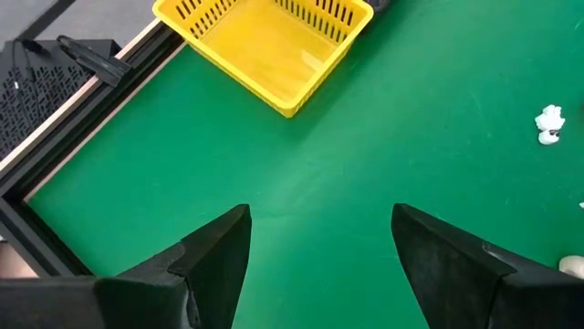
The surface at (350, 293) appears at a camera distance of 23.3 centimetres.
The surface at (540, 301) appears at a camera distance of 4.9 centimetres.
The surface at (423, 58) appears at a camera distance of 28.5 centimetres.
The surface at (226, 287) appears at a camera distance of 7.9 centimetres.
The surface at (224, 255) appears at a camera distance of 7.7 centimetres.
The surface at (275, 183) appears at a camera distance of 26.0 centimetres.
